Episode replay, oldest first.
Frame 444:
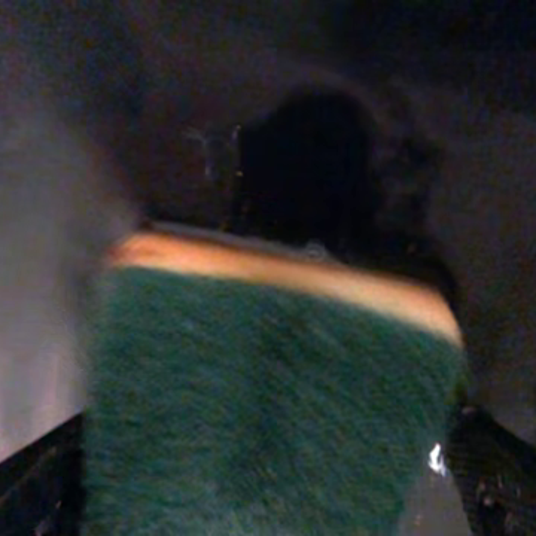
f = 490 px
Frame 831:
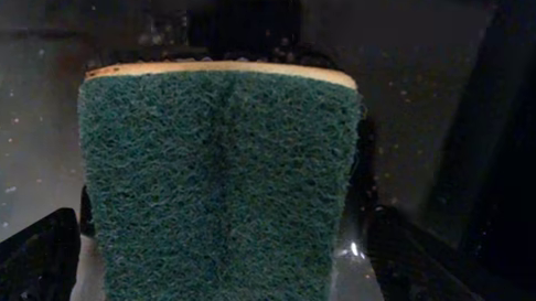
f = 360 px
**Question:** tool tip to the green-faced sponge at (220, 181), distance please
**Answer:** approximately 24 mm

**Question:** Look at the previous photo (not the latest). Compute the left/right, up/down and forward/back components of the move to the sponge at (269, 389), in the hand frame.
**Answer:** left: 1 mm, up: 20 mm, back: 8 mm

